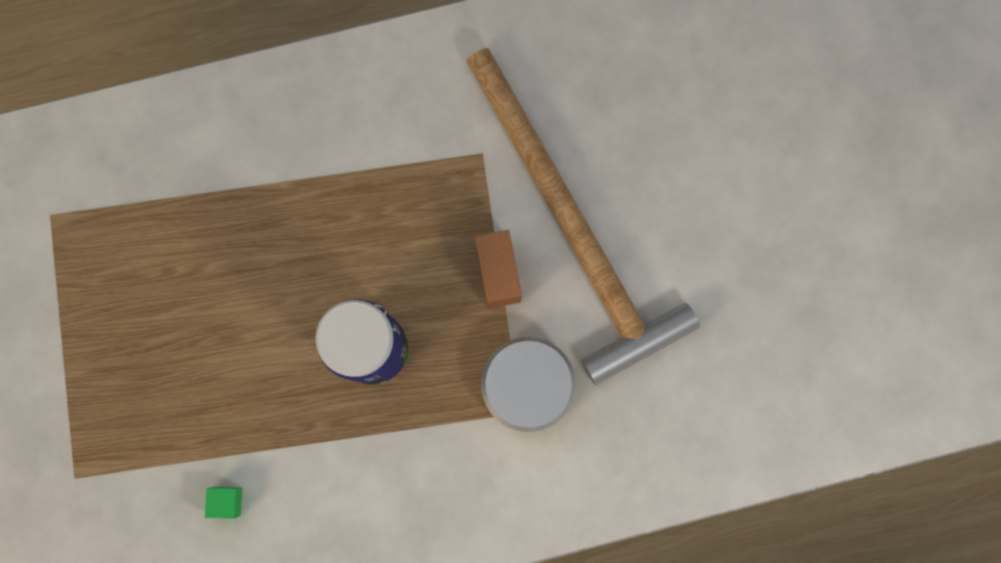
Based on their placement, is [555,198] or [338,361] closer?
[338,361]

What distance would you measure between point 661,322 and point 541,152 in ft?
0.630

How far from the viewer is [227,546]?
38.62 inches

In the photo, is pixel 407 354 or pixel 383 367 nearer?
pixel 383 367

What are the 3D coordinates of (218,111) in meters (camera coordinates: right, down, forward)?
(-0.270, -0.163, 1.034)

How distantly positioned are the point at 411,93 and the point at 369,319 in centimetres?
26.7

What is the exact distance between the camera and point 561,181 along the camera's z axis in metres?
1.003

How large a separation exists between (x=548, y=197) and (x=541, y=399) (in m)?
0.187

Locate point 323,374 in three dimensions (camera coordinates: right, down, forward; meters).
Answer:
(-0.164, 0.086, 1.000)

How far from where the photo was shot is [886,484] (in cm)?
184.9

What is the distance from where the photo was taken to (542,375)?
965 millimetres

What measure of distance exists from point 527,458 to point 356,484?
0.158m

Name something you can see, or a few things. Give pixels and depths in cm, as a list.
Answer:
- hammer (580, 237): 99.2 cm
- jar (362, 342): 87.1 cm

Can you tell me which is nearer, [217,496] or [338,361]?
[338,361]

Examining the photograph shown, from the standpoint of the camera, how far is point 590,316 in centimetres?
100.8

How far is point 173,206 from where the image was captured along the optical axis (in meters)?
1.021

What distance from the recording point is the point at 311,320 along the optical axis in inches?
39.64

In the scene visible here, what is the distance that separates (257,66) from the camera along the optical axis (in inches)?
40.92
